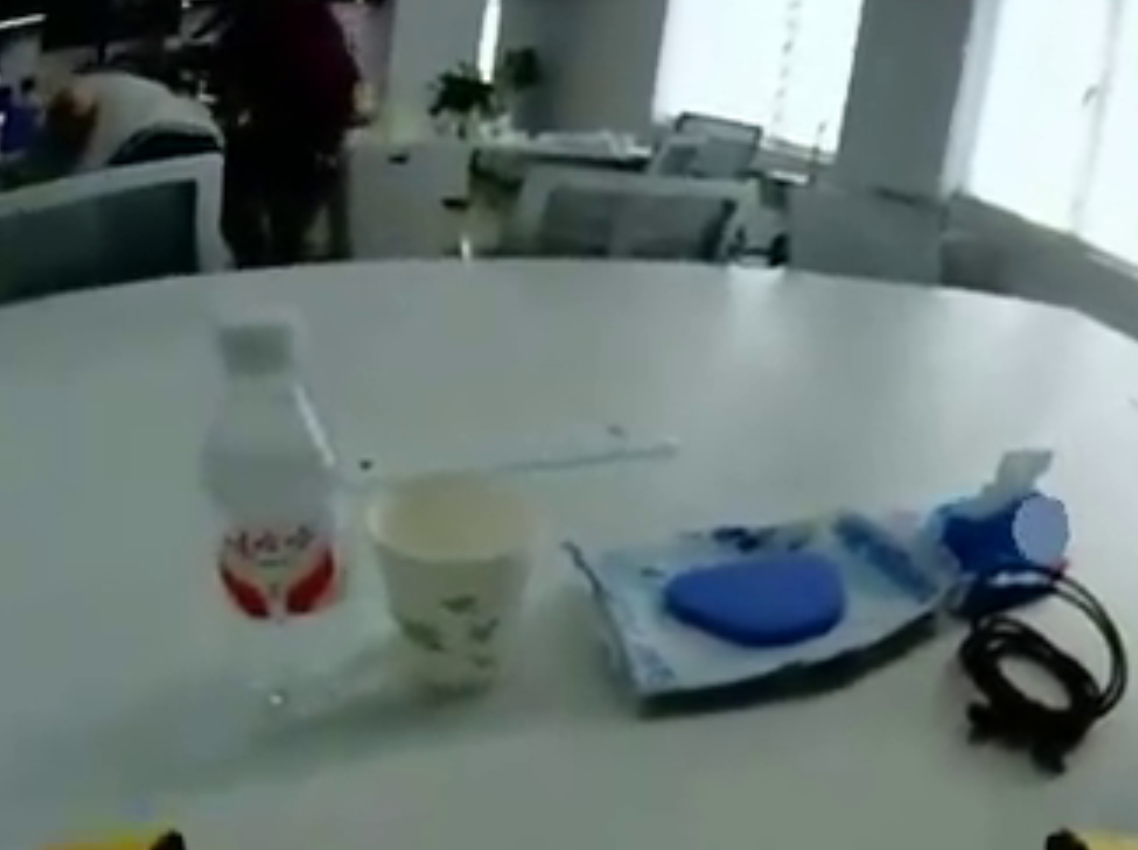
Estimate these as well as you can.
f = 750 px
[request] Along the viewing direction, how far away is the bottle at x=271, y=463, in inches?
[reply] 9.5 inches
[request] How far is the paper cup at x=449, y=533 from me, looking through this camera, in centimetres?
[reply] 31.7 centimetres
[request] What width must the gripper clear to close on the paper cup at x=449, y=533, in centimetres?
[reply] 6.1 centimetres
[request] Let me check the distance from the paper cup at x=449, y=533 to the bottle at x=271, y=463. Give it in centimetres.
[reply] 9.4 centimetres
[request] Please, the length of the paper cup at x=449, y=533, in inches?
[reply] 3.8 inches
